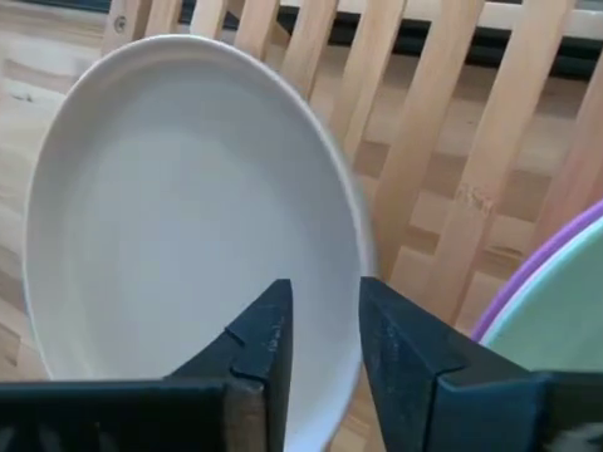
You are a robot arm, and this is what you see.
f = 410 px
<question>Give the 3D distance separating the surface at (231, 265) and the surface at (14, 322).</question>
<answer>49.3 cm</answer>
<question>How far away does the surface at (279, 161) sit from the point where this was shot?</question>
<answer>15.8 cm</answer>
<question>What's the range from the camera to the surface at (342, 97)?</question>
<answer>16.2 cm</answer>
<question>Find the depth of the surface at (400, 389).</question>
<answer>7.6 cm</answer>
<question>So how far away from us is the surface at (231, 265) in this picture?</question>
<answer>17.9 cm</answer>
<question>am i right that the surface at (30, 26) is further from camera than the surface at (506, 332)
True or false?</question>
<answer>true</answer>
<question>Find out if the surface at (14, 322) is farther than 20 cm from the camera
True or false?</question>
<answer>true</answer>
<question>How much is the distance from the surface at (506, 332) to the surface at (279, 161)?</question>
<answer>9.7 cm</answer>
